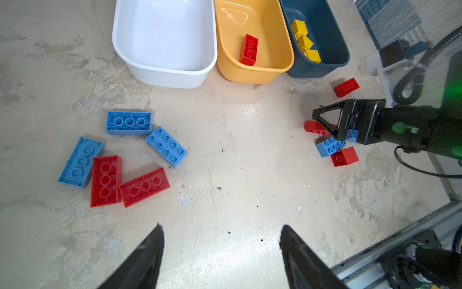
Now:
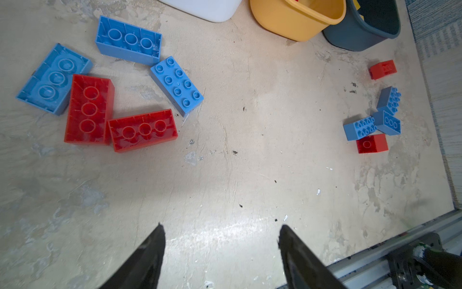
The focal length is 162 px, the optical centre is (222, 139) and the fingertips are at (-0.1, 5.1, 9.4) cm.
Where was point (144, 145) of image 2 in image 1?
[146, 197]
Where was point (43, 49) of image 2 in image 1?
[71, 141]
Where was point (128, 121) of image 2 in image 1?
[133, 182]
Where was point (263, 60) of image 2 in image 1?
[235, 107]
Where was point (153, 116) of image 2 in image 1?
[150, 175]
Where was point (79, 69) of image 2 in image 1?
[96, 151]
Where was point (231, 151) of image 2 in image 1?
[216, 188]
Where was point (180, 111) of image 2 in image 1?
[171, 164]
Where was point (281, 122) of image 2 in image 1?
[257, 154]
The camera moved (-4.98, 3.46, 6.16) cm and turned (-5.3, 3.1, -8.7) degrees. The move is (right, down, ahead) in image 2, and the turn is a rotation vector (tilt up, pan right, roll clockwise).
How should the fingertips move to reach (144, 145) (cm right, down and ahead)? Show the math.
In image 1: (146, 197)
Lens distortion: small, but non-square pixels can throw off triangulation
Estimated depth ≈ 17.4 cm
Right of the camera = (x - centre x) × depth / focal length = (144 - 222) × 17.4 / 162 = -8.4 cm
Down from the camera = (y - centre y) × depth / focal length = (145 - 139) × 17.4 / 162 = 0.6 cm
From the fingertips = (right, down, depth) - fingertips = (-8.4, 0.6, 17.4) - (-0.1, 5.1, 9.4) = (-8.3, -4.5, 8.0) cm
Between the fingers? no
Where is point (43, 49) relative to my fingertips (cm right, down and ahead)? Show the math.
In image 1: (71, 141)
Lens distortion: small, but non-square pixels can throw off triangulation
Estimated depth ≈ 17.2 cm
Right of the camera ≈ -19.1 cm
Down from the camera ≈ -9.0 cm
From the fingertips = (right, down, depth) - fingertips = (-19.1, -9.0, 17.2) - (-0.1, 5.1, 9.4) = (-19.0, -14.1, 7.8) cm
Between the fingers? no
